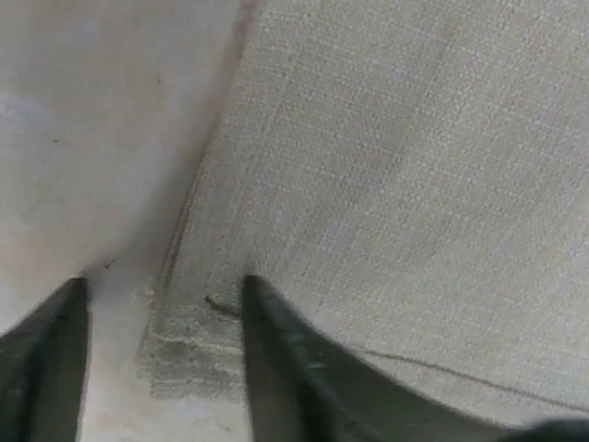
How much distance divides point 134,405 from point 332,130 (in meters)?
0.086

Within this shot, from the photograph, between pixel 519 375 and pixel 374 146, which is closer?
pixel 374 146

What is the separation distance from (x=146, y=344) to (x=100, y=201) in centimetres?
4.0

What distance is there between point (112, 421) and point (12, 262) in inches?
2.08

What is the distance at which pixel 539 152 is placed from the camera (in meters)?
0.157

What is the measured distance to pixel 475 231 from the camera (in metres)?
0.162

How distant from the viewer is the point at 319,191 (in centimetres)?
14.8

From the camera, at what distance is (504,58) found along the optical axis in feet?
0.474

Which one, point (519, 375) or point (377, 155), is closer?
point (377, 155)

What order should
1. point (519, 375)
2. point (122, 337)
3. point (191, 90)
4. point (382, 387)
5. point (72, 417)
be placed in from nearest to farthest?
point (382, 387)
point (72, 417)
point (191, 90)
point (122, 337)
point (519, 375)

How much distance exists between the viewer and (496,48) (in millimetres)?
143

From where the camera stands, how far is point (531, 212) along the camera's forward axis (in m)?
0.164

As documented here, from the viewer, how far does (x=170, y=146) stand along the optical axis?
0.136m

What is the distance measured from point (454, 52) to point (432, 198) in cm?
3.3

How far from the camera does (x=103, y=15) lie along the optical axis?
4.74 inches

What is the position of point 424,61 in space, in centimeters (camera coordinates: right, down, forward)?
(2.7, -3.4, 14.0)

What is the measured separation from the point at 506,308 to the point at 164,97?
0.340ft

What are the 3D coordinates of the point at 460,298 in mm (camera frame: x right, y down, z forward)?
(40, 19, 171)

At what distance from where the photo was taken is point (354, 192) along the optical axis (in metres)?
0.150

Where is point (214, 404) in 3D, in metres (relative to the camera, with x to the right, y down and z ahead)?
(-0.021, 0.048, 0.169)

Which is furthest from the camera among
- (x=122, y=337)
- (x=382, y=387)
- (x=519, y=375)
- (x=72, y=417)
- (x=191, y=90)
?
(x=519, y=375)

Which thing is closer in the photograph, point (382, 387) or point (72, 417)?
point (382, 387)
